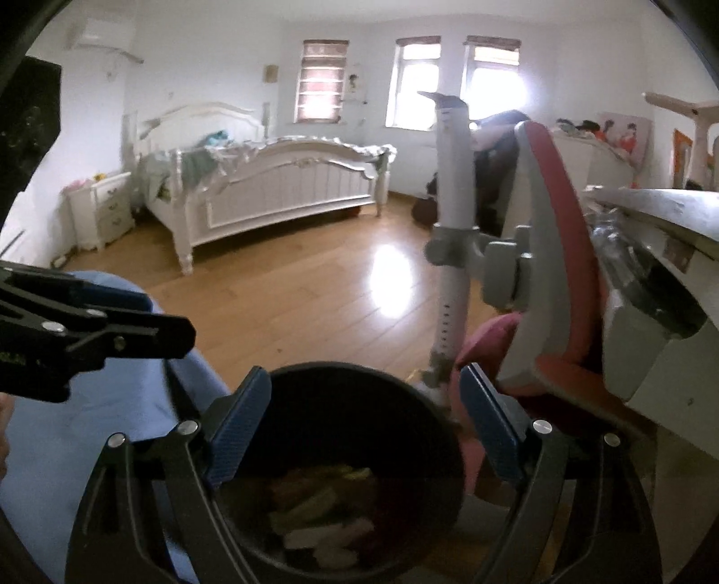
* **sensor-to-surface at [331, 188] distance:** 2.10 metres
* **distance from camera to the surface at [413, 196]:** 3.46 metres
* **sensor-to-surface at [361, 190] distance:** 2.40 metres
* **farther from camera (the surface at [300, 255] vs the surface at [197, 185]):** the surface at [300, 255]
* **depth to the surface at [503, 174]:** 2.16 metres
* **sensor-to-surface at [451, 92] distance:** 2.59 metres
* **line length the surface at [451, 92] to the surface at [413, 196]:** 1.53 metres
